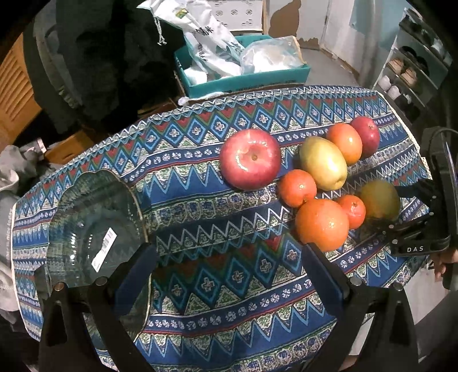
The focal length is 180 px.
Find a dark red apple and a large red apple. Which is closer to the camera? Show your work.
Dark red apple: at (365, 137), depth ≈ 20.8 cm
Large red apple: at (250, 158), depth ≈ 17.9 cm
Comparison: 17.9 < 20.8
Answer: large red apple
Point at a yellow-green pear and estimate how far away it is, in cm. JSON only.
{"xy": [324, 163], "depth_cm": 18.2}
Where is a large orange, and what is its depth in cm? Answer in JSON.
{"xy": [321, 225], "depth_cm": 15.3}
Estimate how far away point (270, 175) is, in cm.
18.7
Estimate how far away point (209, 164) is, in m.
0.231
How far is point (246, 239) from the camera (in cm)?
19.6
